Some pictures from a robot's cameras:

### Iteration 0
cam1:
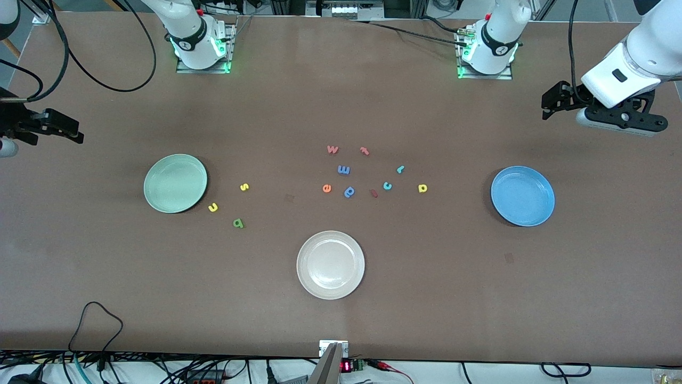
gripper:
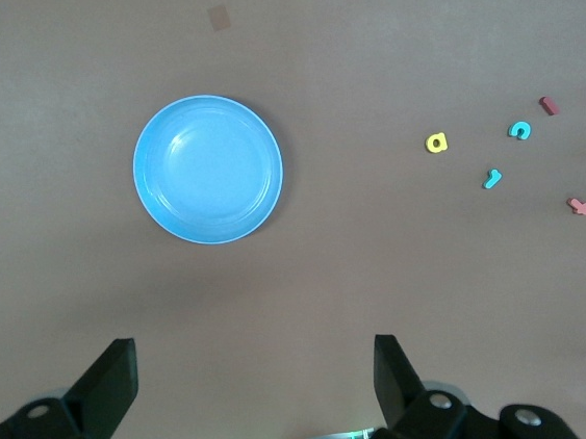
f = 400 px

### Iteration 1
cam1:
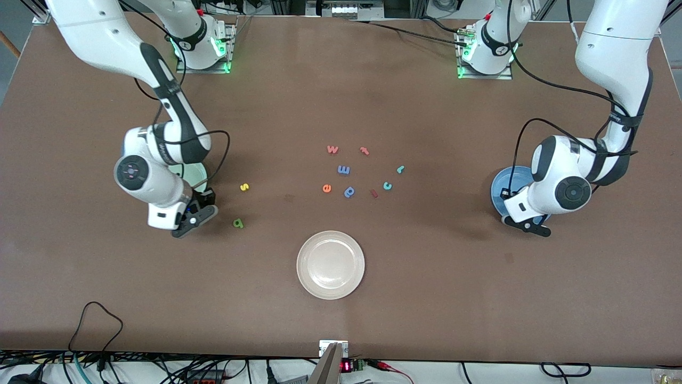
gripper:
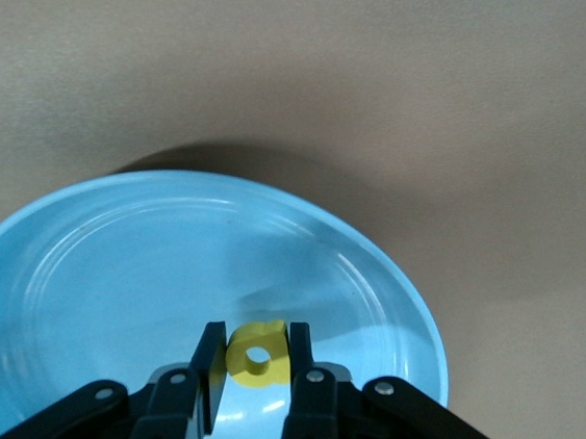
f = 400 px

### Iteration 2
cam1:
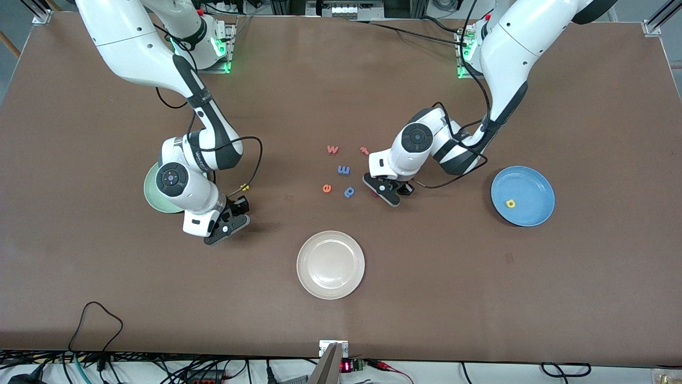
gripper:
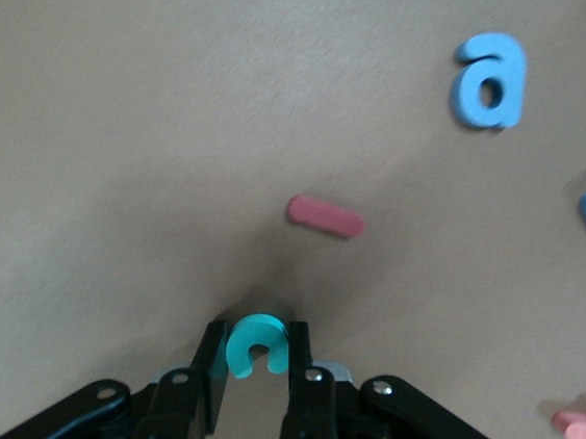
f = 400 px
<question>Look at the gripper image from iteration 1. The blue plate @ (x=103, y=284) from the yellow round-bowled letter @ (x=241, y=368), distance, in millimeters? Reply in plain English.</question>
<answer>It comes to 67mm.</answer>
